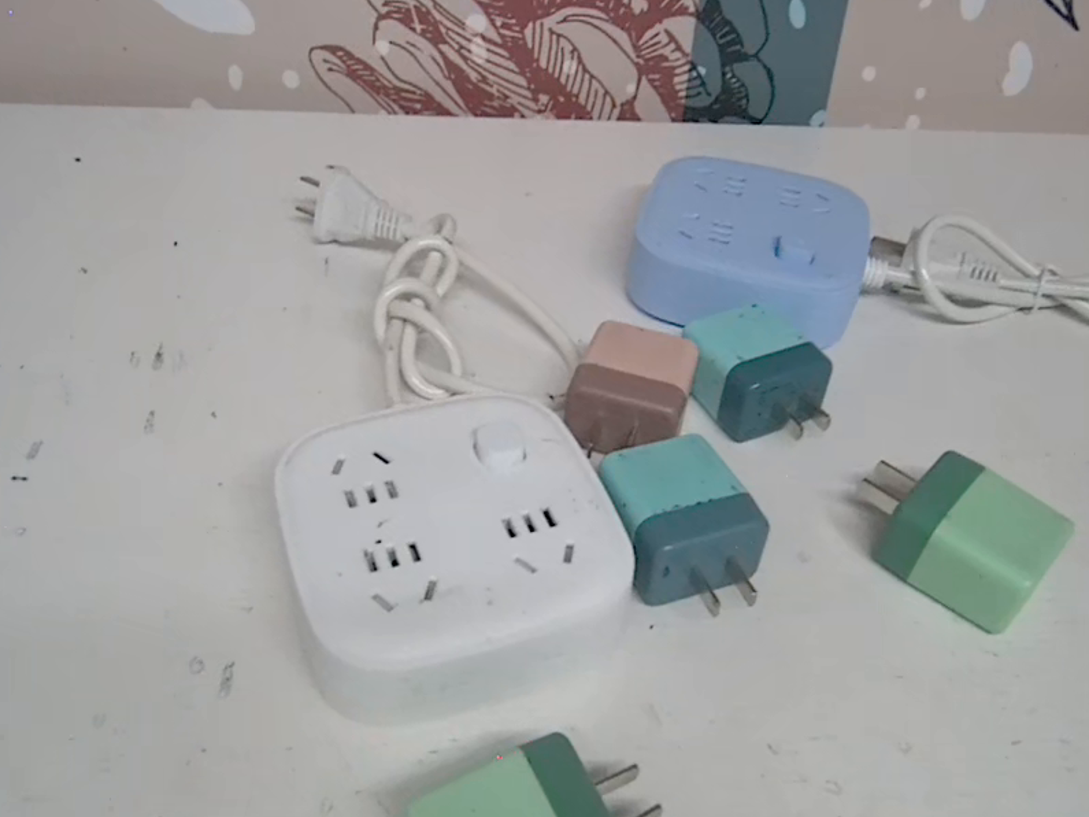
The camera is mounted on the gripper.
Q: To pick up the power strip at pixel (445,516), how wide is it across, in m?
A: Width-wise, the power strip at pixel (445,516) comes in at 0.095 m.
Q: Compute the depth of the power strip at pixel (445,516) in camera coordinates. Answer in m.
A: The power strip at pixel (445,516) appears at a camera distance of 0.275 m.
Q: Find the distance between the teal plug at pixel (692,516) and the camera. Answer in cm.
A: From the lens, the teal plug at pixel (692,516) is about 28.6 cm away.
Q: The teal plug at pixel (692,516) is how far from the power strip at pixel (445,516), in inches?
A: Straight-line distance, the power strip at pixel (445,516) to the teal plug at pixel (692,516): 3.0 in.
